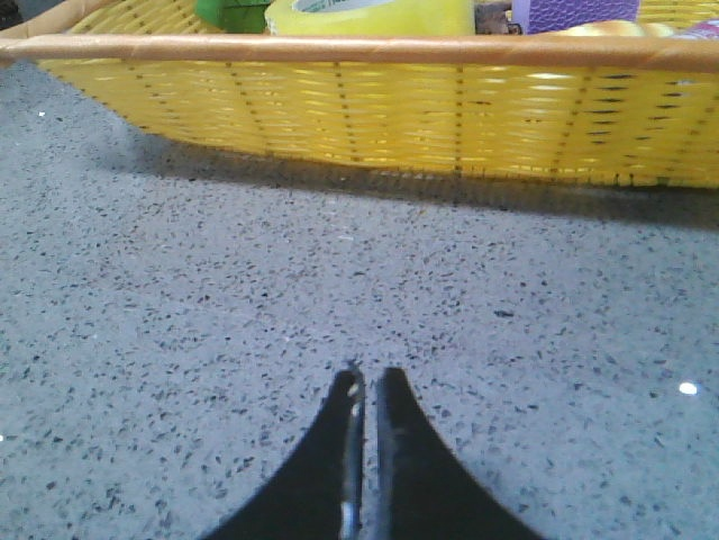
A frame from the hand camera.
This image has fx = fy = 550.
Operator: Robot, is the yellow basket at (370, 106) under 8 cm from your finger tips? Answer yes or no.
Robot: No.
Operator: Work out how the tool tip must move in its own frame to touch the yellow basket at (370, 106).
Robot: 0.4 cm right, 5.0 cm up, 13.2 cm forward.
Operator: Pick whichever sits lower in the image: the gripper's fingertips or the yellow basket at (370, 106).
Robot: The gripper's fingertips.
